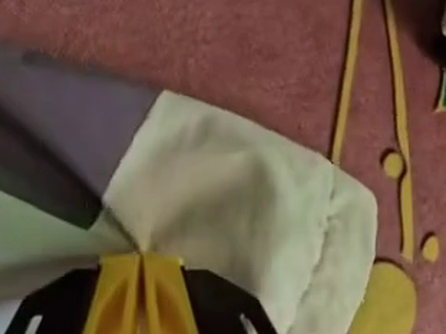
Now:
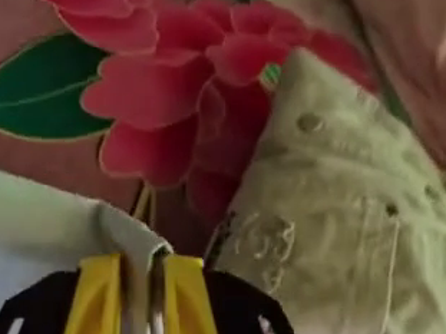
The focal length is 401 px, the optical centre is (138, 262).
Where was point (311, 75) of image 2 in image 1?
out of view
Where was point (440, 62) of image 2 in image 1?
out of view
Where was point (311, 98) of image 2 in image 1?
out of view
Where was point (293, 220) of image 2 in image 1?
out of view
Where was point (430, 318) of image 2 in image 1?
out of view
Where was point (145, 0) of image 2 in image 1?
out of view
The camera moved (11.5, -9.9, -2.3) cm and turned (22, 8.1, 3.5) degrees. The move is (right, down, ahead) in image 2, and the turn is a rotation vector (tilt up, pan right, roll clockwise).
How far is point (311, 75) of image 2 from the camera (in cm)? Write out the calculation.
Same point in image 1: out of view, so can't triangulate
Estimated depth ≈ 30.5 cm
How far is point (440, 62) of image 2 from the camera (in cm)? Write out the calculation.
Same point in image 1: out of view, so can't triangulate
Estimated depth ≈ 39.9 cm
